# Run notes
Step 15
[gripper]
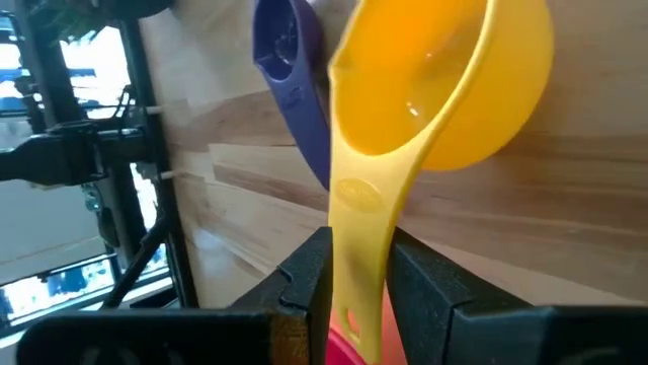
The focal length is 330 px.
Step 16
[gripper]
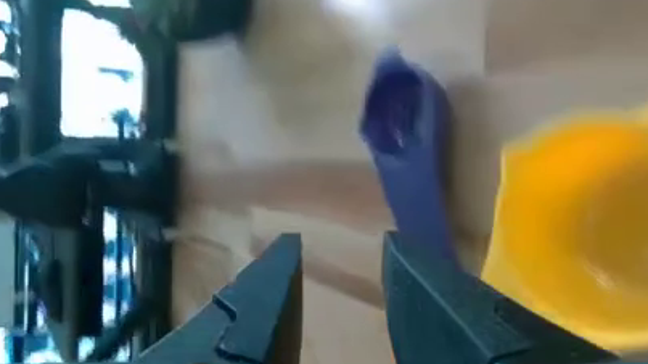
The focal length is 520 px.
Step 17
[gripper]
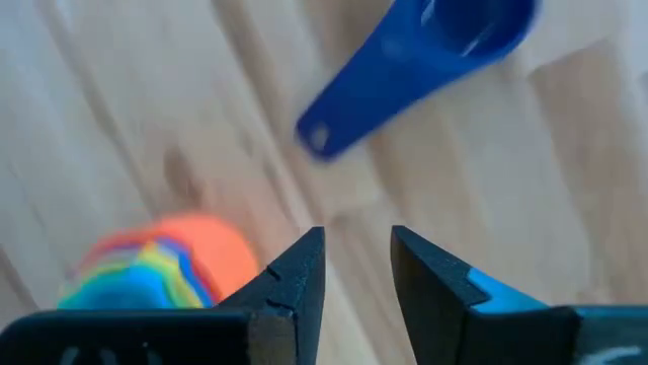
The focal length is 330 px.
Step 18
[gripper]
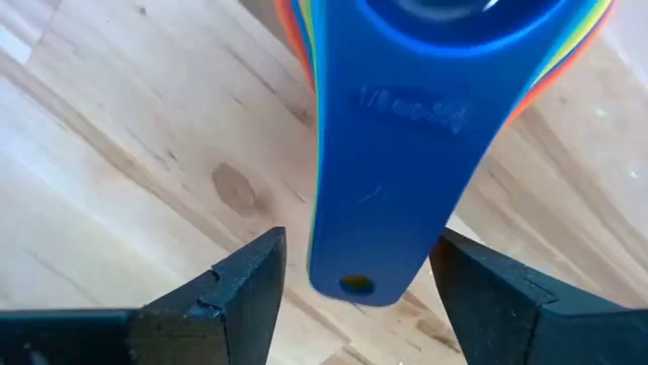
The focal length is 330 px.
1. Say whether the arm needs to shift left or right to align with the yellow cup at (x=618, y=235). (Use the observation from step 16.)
right
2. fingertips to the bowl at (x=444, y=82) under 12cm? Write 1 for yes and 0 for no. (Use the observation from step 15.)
1
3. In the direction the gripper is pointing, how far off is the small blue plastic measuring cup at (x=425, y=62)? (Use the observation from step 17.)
5.9cm
